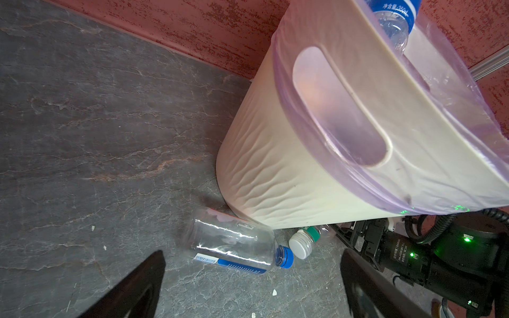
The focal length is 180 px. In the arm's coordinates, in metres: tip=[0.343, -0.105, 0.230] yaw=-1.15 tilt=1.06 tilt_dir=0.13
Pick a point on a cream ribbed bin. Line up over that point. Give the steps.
Cream ribbed bin: pixel (275, 170)
Spot straight below the gripper: (182, 266)
Gap right in the image ≈ 0.053 m
Gap up in the image ≈ 0.082 m
Image right, in the arm's axes = (cos(yaw), sin(yaw)) = (cos(-1.15), sin(-1.15)) = (0.408, -0.913)
Image up, in the arm's axes = (-sin(yaw), cos(yaw)) = (0.913, 0.408)
Move = gap right × image right + gap up × image up = 0.053 × (0.408, -0.913) + 0.082 × (0.913, 0.408) = (0.096, -0.015) m
Target = tip + move = (0.343, -0.105) + (0.096, -0.015) = (0.439, -0.120) m
Length of the move = √(0.096² + (-0.015)²) = 0.097 m
Already lined up (within 0.02 m)? 0.097 ≥ 0.02, so no
